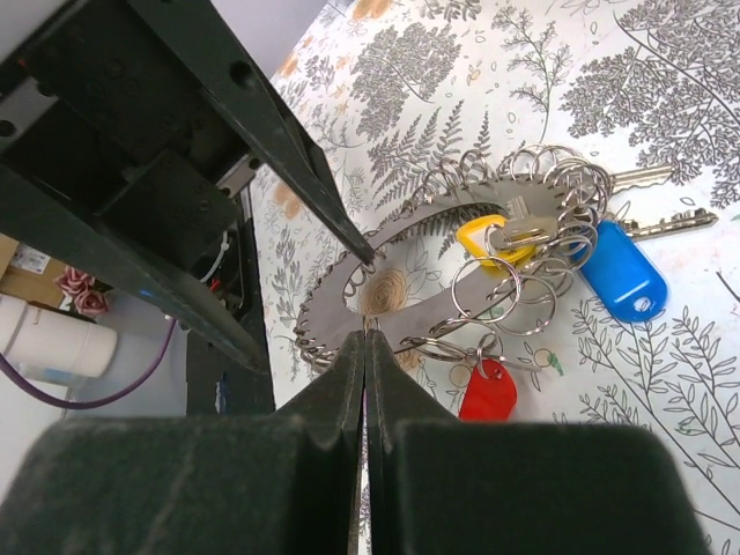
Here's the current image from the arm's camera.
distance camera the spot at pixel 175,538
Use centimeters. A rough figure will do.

3 cm.

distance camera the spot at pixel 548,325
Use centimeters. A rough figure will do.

20 cm.

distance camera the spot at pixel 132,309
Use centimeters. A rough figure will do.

69 cm.

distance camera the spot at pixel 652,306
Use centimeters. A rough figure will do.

16 cm.

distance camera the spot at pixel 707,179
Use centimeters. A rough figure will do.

17 cm.

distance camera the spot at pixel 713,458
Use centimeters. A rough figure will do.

14 cm.

